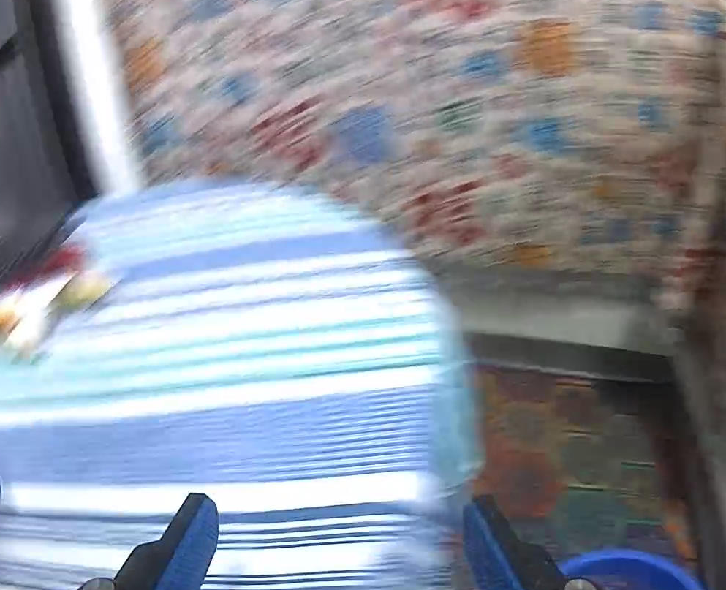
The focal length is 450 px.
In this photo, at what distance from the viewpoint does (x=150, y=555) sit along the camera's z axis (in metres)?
0.073

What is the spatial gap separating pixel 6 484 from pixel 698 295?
82.9 centimetres

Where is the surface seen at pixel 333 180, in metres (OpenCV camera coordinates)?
(-0.044, -0.179, 0.687)

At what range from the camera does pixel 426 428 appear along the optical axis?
212mm

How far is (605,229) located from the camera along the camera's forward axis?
2.056ft

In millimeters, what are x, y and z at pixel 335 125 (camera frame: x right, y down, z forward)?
(-37, -253, 634)

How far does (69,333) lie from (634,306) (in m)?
0.810

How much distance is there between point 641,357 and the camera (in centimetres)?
75.1

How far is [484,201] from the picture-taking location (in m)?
0.654

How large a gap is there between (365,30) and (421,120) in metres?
0.154

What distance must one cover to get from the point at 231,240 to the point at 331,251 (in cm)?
9.7

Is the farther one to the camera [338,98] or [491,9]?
[338,98]

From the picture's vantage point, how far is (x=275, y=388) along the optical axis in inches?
9.24

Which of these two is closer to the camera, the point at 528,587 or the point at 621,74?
the point at 528,587

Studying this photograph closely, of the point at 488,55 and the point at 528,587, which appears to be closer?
the point at 528,587

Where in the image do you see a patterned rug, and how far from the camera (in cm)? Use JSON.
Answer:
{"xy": [573, 451], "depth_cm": 68.7}

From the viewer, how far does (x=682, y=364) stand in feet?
2.188

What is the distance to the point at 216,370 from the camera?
0.248m
